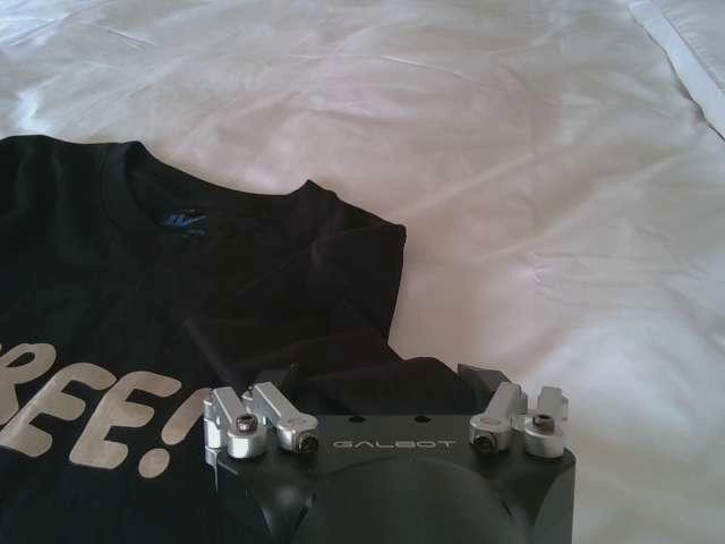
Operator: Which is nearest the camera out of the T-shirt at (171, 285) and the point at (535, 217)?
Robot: It looks like the T-shirt at (171, 285) is nearer.
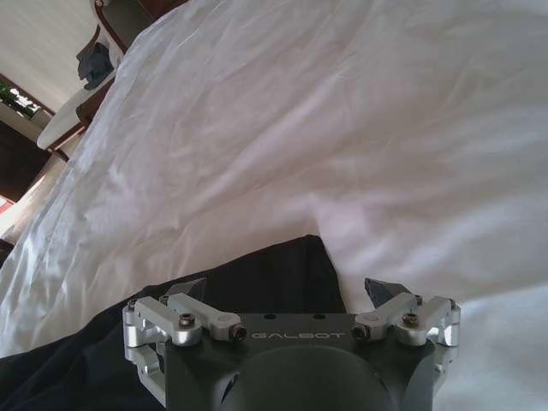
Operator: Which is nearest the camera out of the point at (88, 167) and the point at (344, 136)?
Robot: It looks like the point at (344, 136) is nearer.
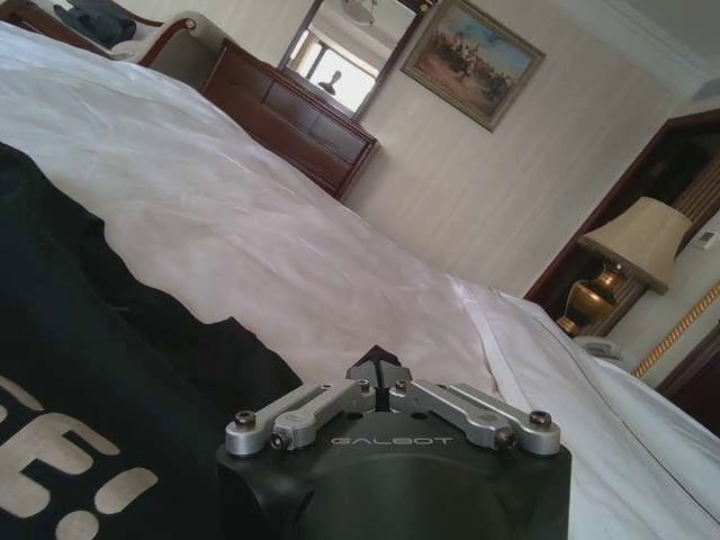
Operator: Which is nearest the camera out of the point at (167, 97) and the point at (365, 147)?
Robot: It looks like the point at (167, 97) is nearer.
